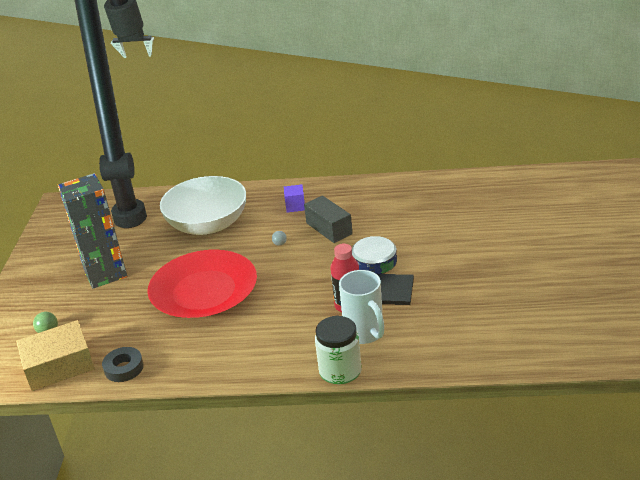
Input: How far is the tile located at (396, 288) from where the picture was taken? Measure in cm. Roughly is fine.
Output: 162 centimeters
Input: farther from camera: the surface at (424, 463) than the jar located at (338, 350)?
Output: yes
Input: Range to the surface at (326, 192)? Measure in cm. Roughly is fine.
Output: 192 centimeters
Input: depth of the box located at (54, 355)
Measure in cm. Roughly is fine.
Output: 149 centimeters
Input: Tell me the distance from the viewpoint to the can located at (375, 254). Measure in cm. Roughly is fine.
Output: 166 centimeters
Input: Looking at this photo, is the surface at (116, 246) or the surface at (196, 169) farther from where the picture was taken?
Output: the surface at (196, 169)
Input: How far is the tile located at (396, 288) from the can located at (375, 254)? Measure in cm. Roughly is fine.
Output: 8 centimeters
